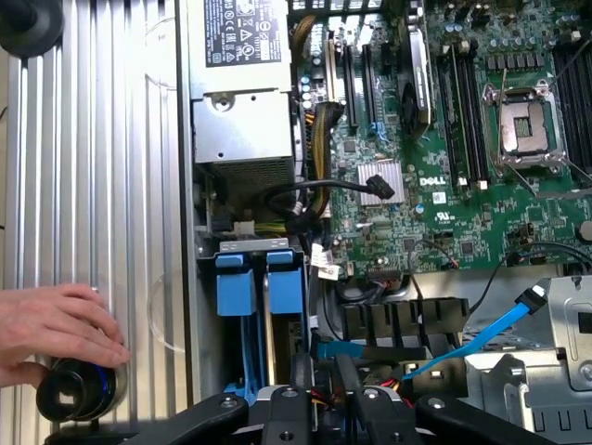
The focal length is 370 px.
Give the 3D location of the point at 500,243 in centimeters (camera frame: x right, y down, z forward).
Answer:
(21.1, 2.2, 37.5)

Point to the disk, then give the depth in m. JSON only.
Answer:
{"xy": [286, 292], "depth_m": 0.236}

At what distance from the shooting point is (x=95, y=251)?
407mm

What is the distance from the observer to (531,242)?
363 mm

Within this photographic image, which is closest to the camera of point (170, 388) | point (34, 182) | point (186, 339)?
point (186, 339)

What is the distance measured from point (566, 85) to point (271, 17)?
1.115ft

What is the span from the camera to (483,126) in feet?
1.27

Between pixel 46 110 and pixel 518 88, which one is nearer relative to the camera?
pixel 518 88

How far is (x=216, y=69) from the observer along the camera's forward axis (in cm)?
24.3

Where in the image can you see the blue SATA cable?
[482,339]

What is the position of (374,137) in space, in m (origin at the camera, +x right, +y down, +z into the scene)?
(0.084, -0.090, 0.391)

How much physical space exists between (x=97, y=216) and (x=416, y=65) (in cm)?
36.9

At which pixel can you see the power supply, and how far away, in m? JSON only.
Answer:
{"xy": [242, 93], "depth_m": 0.243}

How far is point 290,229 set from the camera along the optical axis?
31.3 centimetres

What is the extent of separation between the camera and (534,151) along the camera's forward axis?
382 mm

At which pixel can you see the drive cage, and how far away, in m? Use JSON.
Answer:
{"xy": [260, 317], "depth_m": 0.249}

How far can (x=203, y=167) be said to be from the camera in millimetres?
247

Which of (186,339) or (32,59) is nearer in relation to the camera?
(186,339)

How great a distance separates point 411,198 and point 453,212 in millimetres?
46

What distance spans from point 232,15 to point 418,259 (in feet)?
0.91

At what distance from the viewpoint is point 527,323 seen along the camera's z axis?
1.025 feet
